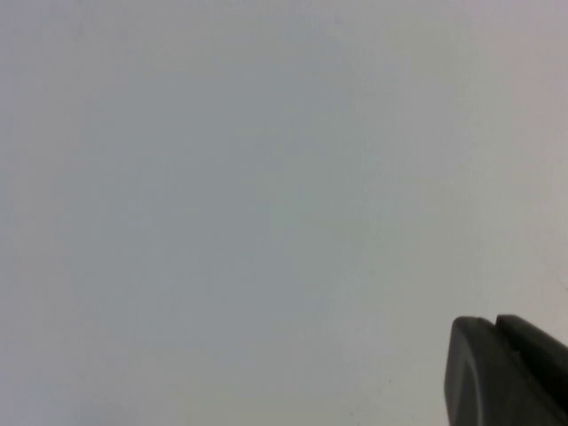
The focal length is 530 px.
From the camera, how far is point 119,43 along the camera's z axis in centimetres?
54.5

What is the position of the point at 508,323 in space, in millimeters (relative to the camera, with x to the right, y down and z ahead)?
(45, 20, 106)

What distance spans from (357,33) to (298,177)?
16.4 centimetres

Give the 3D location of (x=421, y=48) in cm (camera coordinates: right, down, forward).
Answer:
(14.9, -18.3, 57.6)

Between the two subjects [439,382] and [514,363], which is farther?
[439,382]

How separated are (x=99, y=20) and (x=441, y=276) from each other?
1.488ft

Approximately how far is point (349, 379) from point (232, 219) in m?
0.228

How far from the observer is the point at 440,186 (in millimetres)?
599

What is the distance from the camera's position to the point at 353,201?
0.592 meters

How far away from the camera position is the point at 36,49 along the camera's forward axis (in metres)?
0.537

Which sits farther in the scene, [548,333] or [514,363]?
[548,333]

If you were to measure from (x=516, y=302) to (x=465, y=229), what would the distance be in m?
0.106

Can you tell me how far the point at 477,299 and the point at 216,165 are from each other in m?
0.333

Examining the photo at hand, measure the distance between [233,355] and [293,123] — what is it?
10.45 inches

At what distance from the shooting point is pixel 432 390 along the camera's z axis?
62.6cm

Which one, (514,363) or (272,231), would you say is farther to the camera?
(272,231)

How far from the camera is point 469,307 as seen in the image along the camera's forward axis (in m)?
0.618

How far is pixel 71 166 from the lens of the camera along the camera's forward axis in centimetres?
55.9

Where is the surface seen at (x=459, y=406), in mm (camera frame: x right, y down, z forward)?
(34, 36, 105)

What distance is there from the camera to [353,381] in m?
0.618

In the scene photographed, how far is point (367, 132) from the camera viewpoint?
1.915 feet
